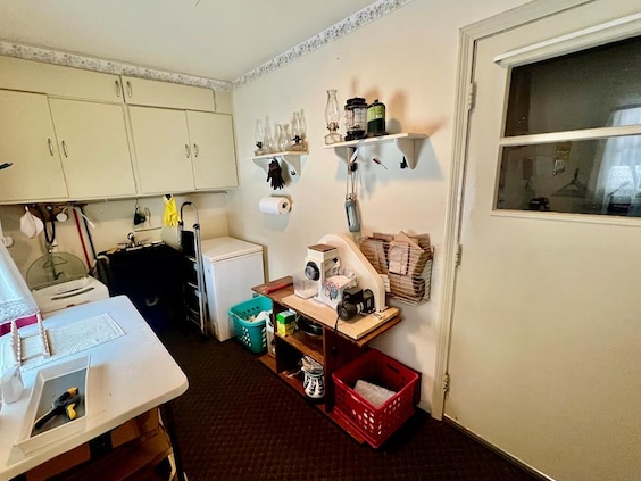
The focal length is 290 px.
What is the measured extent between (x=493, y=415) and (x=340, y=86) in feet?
6.61

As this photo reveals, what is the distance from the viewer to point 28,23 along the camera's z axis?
1.54 m

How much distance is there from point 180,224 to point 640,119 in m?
2.97

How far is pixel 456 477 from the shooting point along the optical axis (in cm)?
145

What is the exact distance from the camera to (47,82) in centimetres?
189

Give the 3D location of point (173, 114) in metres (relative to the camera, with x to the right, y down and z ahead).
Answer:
(-1.25, -1.06, 2.44)

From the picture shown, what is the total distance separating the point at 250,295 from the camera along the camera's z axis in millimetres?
2731

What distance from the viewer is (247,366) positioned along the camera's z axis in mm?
2238

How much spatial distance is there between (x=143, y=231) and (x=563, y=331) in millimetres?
3095

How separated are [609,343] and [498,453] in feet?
2.65

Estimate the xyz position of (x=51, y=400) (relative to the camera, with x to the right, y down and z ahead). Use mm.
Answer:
(-935, 557, 968)

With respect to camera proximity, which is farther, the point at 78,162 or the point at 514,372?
the point at 78,162

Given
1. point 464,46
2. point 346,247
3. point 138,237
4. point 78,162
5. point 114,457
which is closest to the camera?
point 114,457

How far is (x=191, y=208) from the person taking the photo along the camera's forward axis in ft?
9.71

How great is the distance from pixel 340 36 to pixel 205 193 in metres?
1.97

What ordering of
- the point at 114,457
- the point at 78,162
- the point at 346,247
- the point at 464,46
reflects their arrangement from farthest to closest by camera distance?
the point at 78,162, the point at 346,247, the point at 464,46, the point at 114,457

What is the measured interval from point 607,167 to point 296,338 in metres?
1.77

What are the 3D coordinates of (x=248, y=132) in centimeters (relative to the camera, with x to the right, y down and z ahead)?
(-67, -98, 267)

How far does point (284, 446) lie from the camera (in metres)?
1.58

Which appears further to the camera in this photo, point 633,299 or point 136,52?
point 136,52

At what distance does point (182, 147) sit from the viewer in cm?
252

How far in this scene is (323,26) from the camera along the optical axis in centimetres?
180
